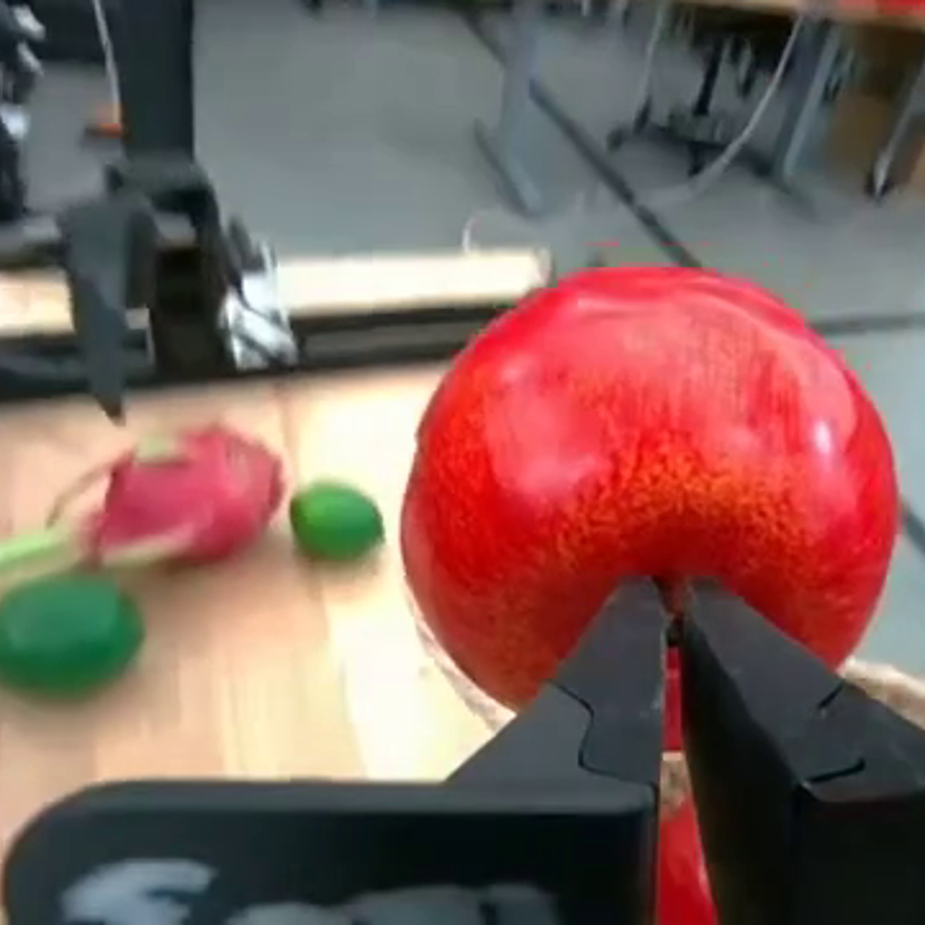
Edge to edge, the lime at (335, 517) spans 2.3 inches.
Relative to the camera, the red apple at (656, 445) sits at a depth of 4.3 inches.
